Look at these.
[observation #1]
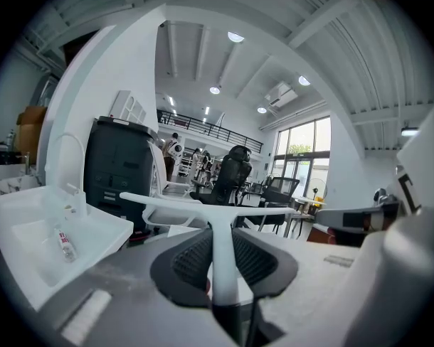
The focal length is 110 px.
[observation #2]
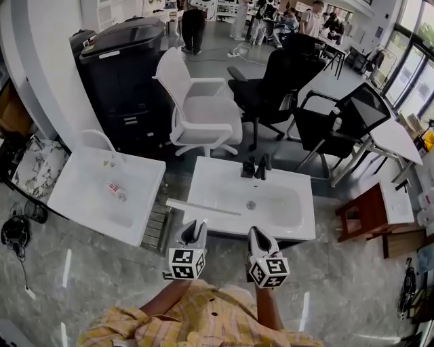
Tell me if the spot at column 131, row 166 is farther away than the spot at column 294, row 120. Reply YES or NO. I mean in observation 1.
NO
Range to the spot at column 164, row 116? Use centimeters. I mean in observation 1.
around 571 centimeters
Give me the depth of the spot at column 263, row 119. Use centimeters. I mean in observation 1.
around 623 centimeters
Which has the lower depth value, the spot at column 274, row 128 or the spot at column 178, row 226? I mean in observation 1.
the spot at column 178, row 226
